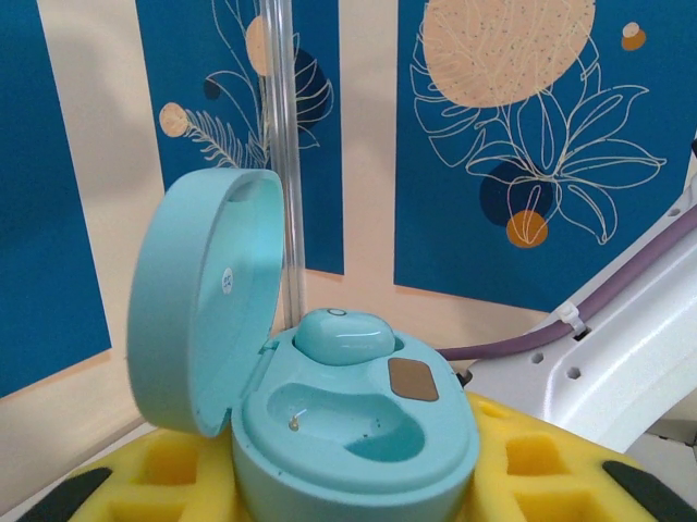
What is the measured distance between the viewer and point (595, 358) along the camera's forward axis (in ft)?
0.595

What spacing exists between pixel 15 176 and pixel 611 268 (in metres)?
0.582

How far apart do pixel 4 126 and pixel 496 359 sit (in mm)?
551

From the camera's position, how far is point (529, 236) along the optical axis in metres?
0.672

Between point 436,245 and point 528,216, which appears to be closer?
point 528,216

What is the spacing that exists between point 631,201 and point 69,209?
0.747 m

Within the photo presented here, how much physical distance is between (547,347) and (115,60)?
24.21 inches

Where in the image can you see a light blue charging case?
(359, 458)

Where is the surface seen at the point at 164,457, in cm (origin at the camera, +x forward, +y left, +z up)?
(6.9, 3.0, -3.2)

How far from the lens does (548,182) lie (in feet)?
2.098

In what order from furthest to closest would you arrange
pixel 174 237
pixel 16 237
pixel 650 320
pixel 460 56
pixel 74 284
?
pixel 460 56 → pixel 74 284 → pixel 16 237 → pixel 650 320 → pixel 174 237

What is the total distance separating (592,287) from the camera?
20.6cm

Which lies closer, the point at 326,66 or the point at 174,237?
the point at 174,237

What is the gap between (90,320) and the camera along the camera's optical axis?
0.576 meters

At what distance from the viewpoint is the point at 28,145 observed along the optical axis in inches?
19.11

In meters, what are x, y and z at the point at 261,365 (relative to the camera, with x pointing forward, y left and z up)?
(0.078, 0.016, -0.019)

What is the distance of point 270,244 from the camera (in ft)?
0.303

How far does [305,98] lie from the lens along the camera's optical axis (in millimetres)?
812
